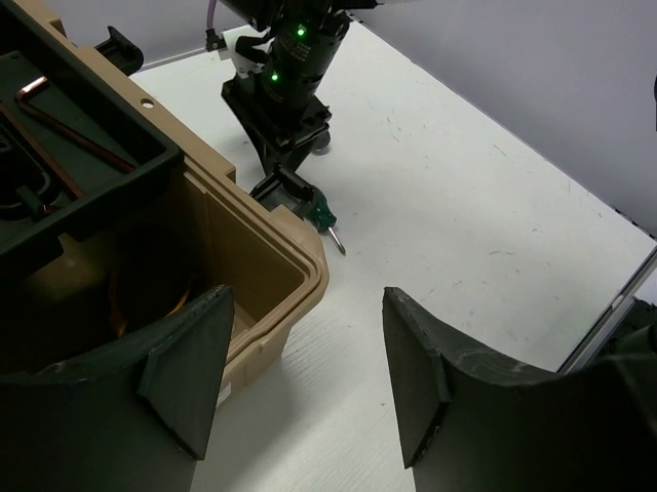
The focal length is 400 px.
(1) distance from camera to the toolbox located at (x=282, y=231) (cm)?
Solution: 28.5 centimetres
(2) Kindly provide the distance between the toolbox located at (x=282, y=231) and the spot at (x=134, y=221). Answer in cm.
Solution: 24.6 centimetres
(3) the depth at the spot at (x=462, y=336) (cm)?
Solution: 9.6 centimetres
(4) What's the depth of the spot at (x=134, y=221) in this frame (cm)?
Solution: 45.0 centimetres
(5) am i right that the spot at (x=111, y=160) is further from camera than the spot at (x=598, y=18)
Answer yes or no.
Solution: no
(6) So which is further, the spot at (x=648, y=235) or the spot at (x=458, y=37)?
Solution: the spot at (x=458, y=37)
